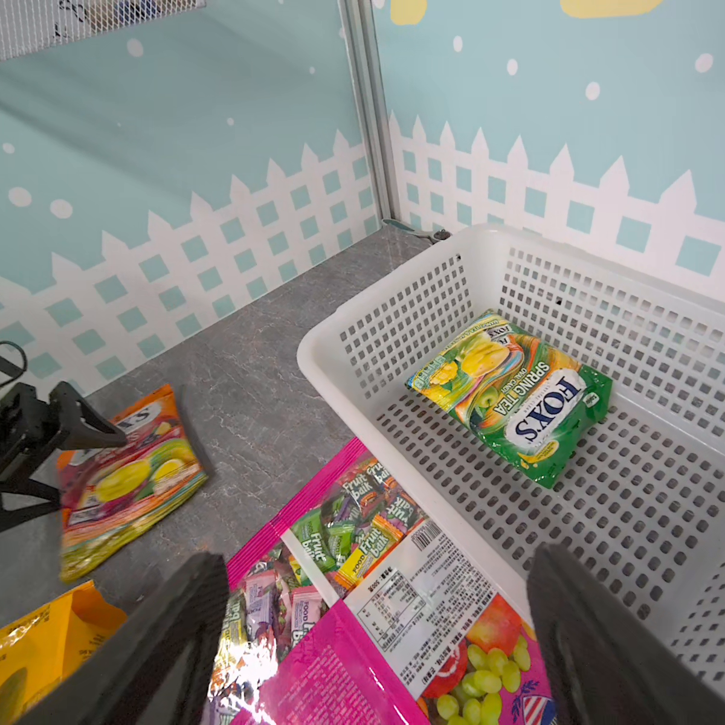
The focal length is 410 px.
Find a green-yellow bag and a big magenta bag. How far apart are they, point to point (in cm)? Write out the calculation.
Green-yellow bag: at (515, 394), depth ~ 38.8 cm
Big magenta bag: at (327, 678), depth ~ 24.4 cm
Gap across the image ~ 21.8 cm
Depth gap = 38.8 - 24.4 = 14.4 cm
Distance = sqrt(gap across the image**2 + depth gap**2) = sqrt(21.8**2 + 14.4**2) = 26.1 cm
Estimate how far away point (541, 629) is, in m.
0.091
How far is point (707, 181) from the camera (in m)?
0.353
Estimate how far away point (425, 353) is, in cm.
46.5
